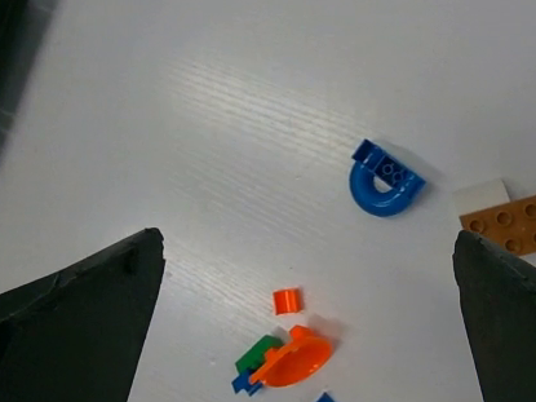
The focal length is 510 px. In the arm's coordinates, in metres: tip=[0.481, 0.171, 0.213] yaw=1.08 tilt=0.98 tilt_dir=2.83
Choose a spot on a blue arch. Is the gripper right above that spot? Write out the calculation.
Blue arch: pixel (384, 185)
Where the gripper would land: (393, 228)
Offset right in the picture ≈ -0.005 m
Offset up in the picture ≈ 0.028 m
Picture right, in the arm's axes = (cos(yaw), sin(yaw)) = (cos(1.08), sin(1.08)) = (0.471, 0.882)
Picture up, in the arm's axes = (-sin(yaw), cos(yaw)) = (-0.882, 0.471)
Move = offset right * picture right + offset up * picture up = -0.005 * (0.471, 0.882) + 0.028 * (-0.882, 0.471) = (-0.027, 0.009) m
Target = tip + move = (0.481, 0.171) + (-0.027, 0.009) = (0.454, 0.180) m
Length of the move = sqrt((-0.027)^2 + 0.009^2) = 0.028 m
Lined up (within 0.02 m)? 0.028 >= 0.02, so no
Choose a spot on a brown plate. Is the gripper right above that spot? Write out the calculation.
Brown plate: pixel (530, 221)
Where the gripper would land: (393, 228)
Offset right in the picture ≈ 0.083 m
Offset up in the picture ≈ 0.004 m
Picture right, in the arm's axes = (cos(yaw), sin(yaw)) = (cos(1.08), sin(1.08)) = (0.471, 0.882)
Picture up, in the arm's axes = (-sin(yaw), cos(yaw)) = (-0.882, 0.471)
Move = offset right * picture right + offset up * picture up = 0.083 * (0.471, 0.882) + 0.004 * (-0.882, 0.471) = (0.036, 0.075) m
Target = tip + move = (0.481, 0.171) + (0.036, 0.075) = (0.517, 0.246) m
Length of the move = sqrt(0.036^2 + 0.075^2) = 0.083 m
Lined up (within 0.02 m)? 0.083 >= 0.02, so no
